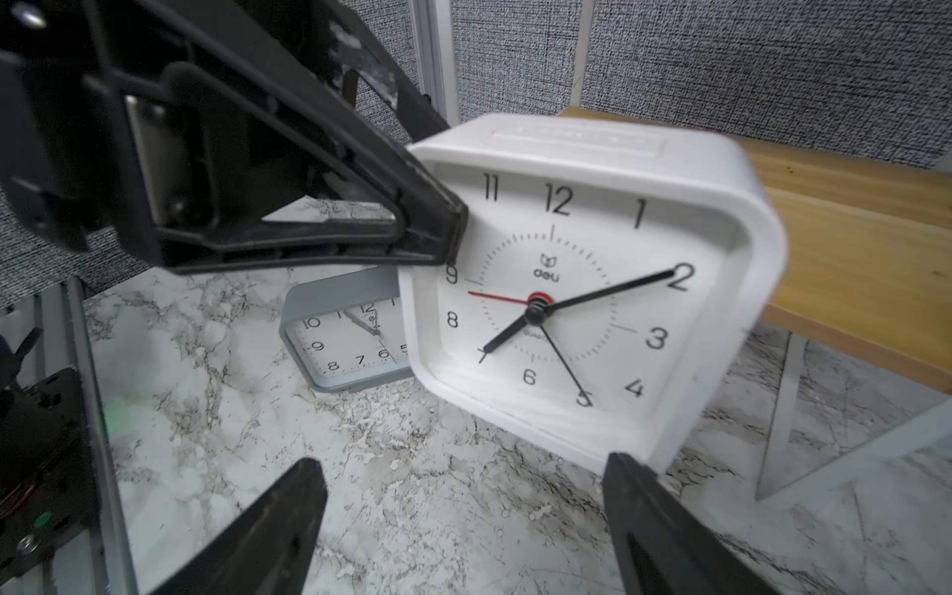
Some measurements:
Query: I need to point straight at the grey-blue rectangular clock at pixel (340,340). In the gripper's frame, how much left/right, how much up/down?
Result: 12.0 centimeters left / 9.5 centimeters down.
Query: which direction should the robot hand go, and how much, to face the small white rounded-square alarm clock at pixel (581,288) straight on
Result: 3.2 centimeters right / 4.6 centimeters up.
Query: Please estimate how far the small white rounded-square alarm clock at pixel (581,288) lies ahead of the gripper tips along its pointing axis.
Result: 2.1 centimeters.
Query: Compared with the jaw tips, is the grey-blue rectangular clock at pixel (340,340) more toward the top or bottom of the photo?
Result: Top.
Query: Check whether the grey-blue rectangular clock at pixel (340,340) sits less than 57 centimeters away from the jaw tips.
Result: Yes.
